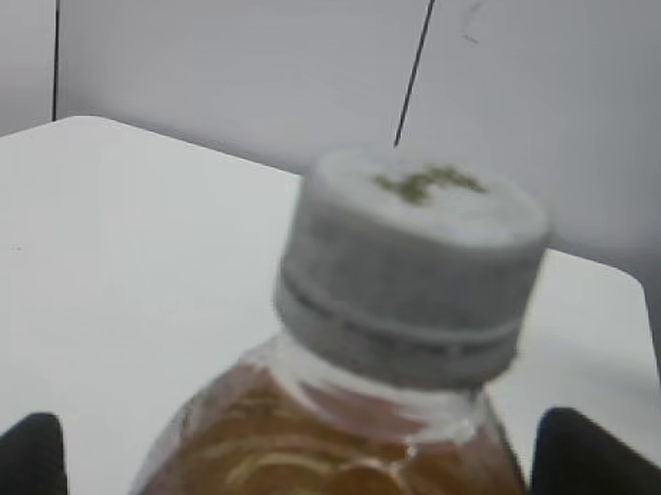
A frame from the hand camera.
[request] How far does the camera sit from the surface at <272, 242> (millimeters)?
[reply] 540 mm
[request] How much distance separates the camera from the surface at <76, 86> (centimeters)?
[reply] 73.3 cm
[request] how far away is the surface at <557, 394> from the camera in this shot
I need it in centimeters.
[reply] 42.3 cm
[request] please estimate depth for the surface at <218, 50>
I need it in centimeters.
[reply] 66.4 cm
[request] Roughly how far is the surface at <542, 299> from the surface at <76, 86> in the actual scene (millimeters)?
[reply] 514 mm
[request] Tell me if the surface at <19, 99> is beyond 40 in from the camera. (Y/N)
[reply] N
